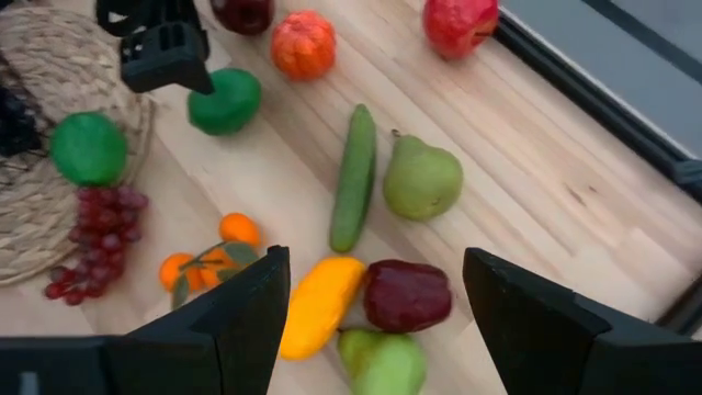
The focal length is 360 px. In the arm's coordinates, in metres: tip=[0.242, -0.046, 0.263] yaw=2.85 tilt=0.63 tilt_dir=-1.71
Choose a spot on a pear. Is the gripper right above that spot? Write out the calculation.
Pear: at (422, 182)
Where the gripper would land: (386, 284)
Error right in the picture ≈ 0.036 m
Error up in the picture ≈ 0.092 m
Picture right, in the arm's axes = (cos(yaw), sin(yaw)) = (cos(2.85), sin(2.85)) = (-0.958, 0.287)
Picture up, in the arm's axes = (-sin(yaw), cos(yaw)) = (-0.287, -0.958)
Move = error right · picture right + error up · picture up = 0.036 · (-0.958, 0.287) + 0.092 · (-0.287, -0.958) = (-0.061, -0.078) m
Goal = tip + move = (0.242, -0.046) + (-0.061, -0.078) = (0.181, -0.124) m
Length of the move = √((-0.061)² + (-0.078)²) = 0.099 m
Lined up (within 0.02 m)? 0.099 ≥ 0.02, so no
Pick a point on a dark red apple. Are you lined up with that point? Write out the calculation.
Dark red apple: at (408, 301)
Where the gripper would land: (386, 284)
Error right in the picture ≈ 0.019 m
Error up in the picture ≈ -0.014 m
Picture right, in the arm's axes = (cos(yaw), sin(yaw)) = (cos(2.85), sin(2.85)) = (-0.958, 0.287)
Picture up, in the arm's axes = (-sin(yaw), cos(yaw)) = (-0.287, -0.958)
Move = error right · picture right + error up · picture up = 0.019 · (-0.958, 0.287) + (-0.014) · (-0.287, -0.958) = (-0.014, 0.019) m
Goal = tip + move = (0.242, -0.046) + (-0.014, 0.019) = (0.228, -0.027) m
Length of the move = √((-0.014)² + 0.019²) = 0.024 m
Lined up (within 0.02 m)? 0.024 ≥ 0.02, so no
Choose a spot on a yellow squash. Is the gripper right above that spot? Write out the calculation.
Yellow squash: at (323, 296)
Where the gripper would land: (386, 284)
Error right in the picture ≈ -0.059 m
Error up in the picture ≈ -0.011 m
Picture right, in the arm's axes = (cos(yaw), sin(yaw)) = (cos(2.85), sin(2.85)) = (-0.958, 0.287)
Picture up, in the arm's axes = (-sin(yaw), cos(yaw)) = (-0.287, -0.958)
Move = error right · picture right + error up · picture up = -0.059 · (-0.958, 0.287) + (-0.011) · (-0.287, -0.958) = (0.060, -0.006) m
Goal = tip + move = (0.242, -0.046) + (0.060, -0.006) = (0.302, -0.052) m
Length of the move = √(0.060² + (-0.006)²) = 0.060 m
Lined up (within 0.02 m)? 0.060 ≥ 0.02, so no
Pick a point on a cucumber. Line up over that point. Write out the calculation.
Cucumber: at (357, 173)
Where the gripper would land: (386, 284)
Error right in the picture ≈ -0.028 m
Error up in the picture ≈ 0.114 m
Picture right, in the arm's axes = (cos(yaw), sin(yaw)) = (cos(2.85), sin(2.85)) = (-0.958, 0.287)
Picture up, in the arm's axes = (-sin(yaw), cos(yaw)) = (-0.287, -0.958)
Move = error right · picture right + error up · picture up = -0.028 · (-0.958, 0.287) + 0.114 · (-0.287, -0.958) = (-0.006, -0.117) m
Goal = tip + move = (0.242, -0.046) + (-0.006, -0.117) = (0.236, -0.163) m
Length of the move = √((-0.006)² + (-0.117)²) = 0.117 m
Lined up already (within 0.02 m)? 0.117 ≥ 0.02, so no
